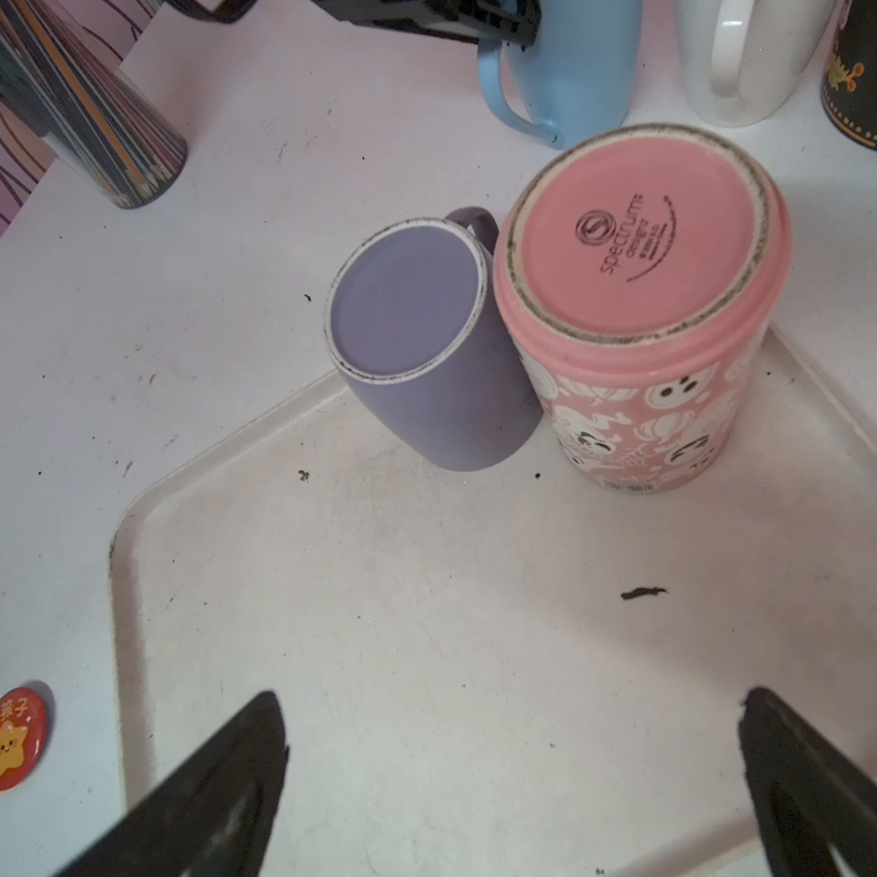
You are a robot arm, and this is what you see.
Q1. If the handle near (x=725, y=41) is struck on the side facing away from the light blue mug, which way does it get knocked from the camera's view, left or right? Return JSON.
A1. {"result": "left"}

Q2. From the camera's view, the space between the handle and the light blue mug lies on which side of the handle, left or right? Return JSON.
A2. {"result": "left"}

